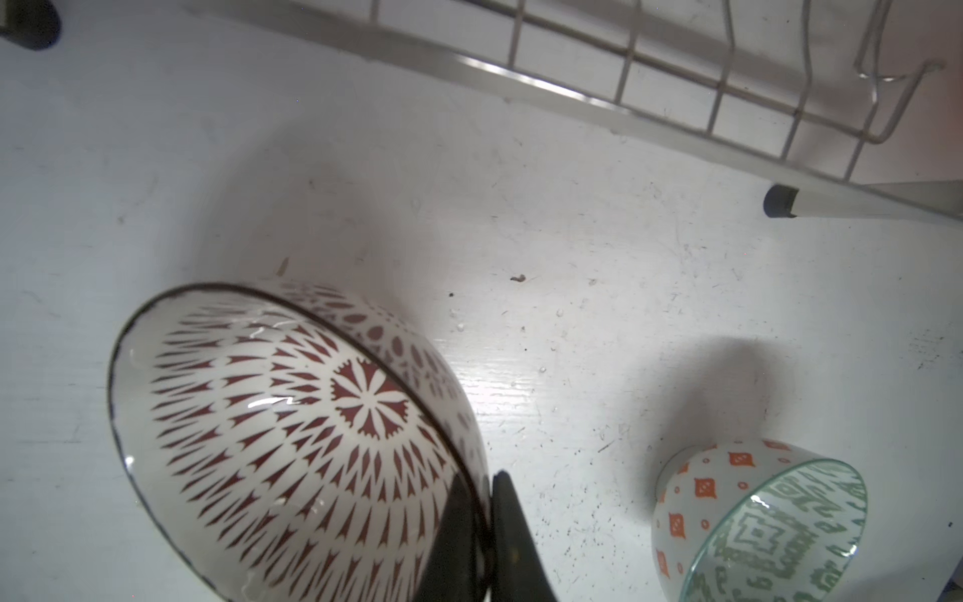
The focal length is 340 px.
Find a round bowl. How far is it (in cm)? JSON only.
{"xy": [724, 512], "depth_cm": 15.5}
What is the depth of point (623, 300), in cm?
17.3
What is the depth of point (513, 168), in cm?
14.2
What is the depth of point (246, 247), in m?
0.126
